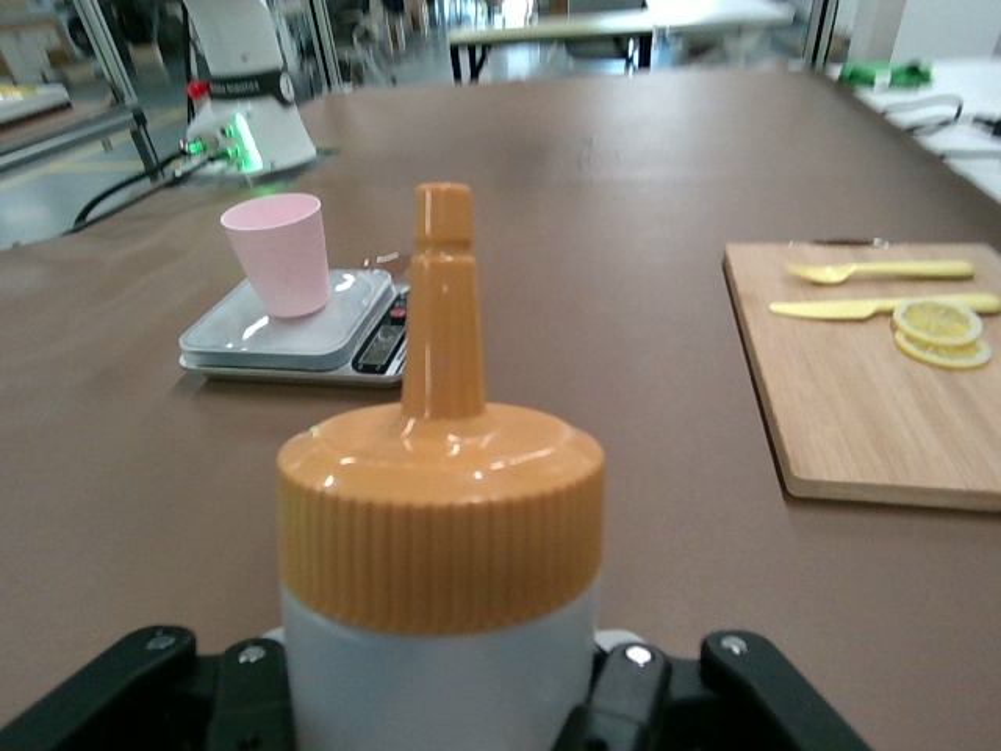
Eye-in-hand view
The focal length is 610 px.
A vertical partition drawn in the image halfway between the bottle located at (440, 512) and the cup splits the picture in two. Which part holds the bottle located at (440, 512): right or left?
Right.
If the cup is towed to the left on screen, is it being pulled toward the bottle located at (440, 512)?
No.
If a cord tied at the lens exactly reached the cup, would it be too short for the bottle located at (440, 512)?
No.
If they were exactly equal in size, which would fill less of the frame: the cup or the bottle located at (440, 512)?
The cup.
